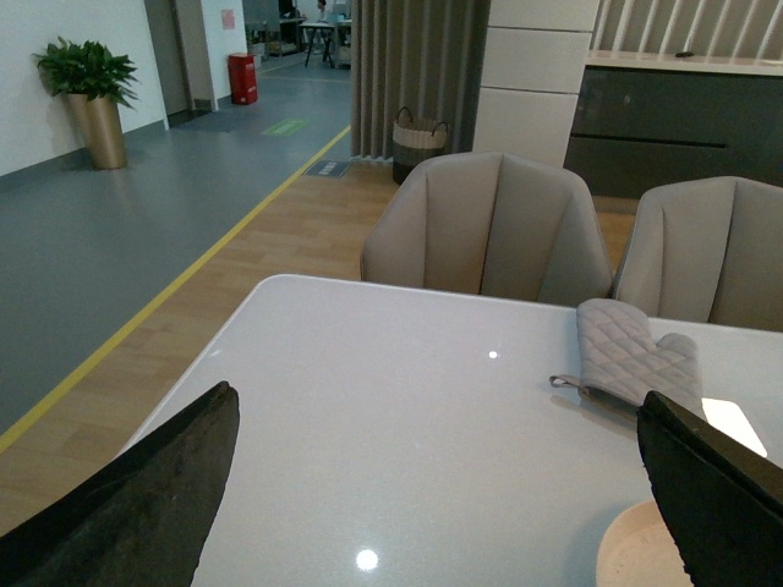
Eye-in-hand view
Image vertical correction to aim the fingers at the plate at <638, 550>	Down.
TCP approach offset of the plate at <638, 550>	18.1 cm.
